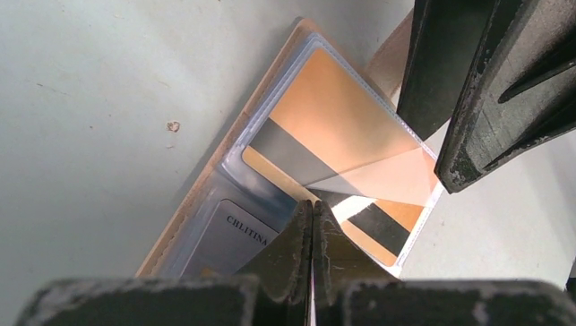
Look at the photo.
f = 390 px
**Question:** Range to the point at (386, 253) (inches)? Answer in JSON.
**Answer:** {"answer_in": 6.5}

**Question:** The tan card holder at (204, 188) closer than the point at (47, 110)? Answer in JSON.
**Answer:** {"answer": false}

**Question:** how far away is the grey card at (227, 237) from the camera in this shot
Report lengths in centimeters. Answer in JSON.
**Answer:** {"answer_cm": 13.3}

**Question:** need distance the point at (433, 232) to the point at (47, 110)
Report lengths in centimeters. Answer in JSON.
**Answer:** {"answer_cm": 18.0}

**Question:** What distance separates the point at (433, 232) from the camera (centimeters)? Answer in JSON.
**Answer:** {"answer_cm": 20.3}

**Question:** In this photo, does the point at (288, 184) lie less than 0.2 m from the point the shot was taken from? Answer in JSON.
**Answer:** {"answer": true}

